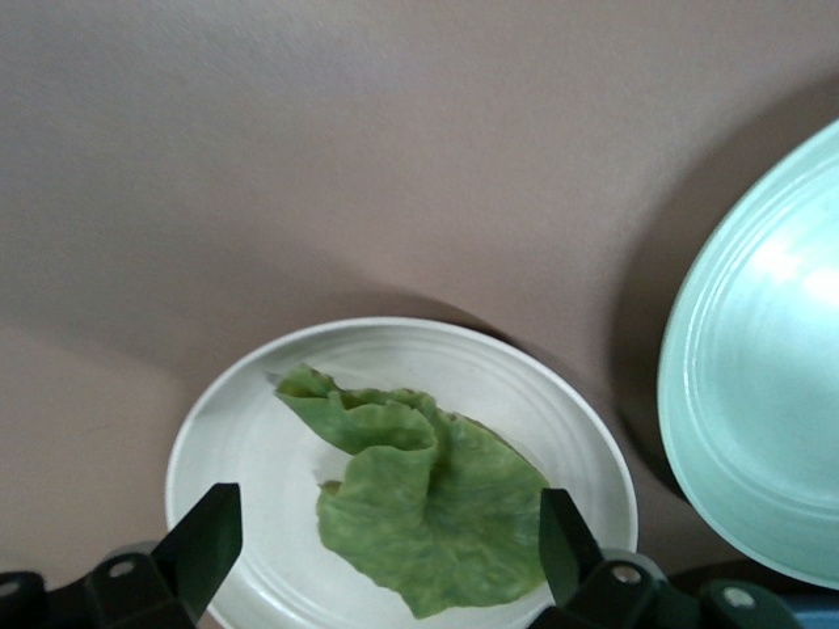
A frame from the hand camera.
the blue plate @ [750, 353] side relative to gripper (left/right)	right
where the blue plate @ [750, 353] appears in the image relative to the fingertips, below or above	above
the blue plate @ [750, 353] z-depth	18.7 cm
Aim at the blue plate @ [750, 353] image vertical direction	up
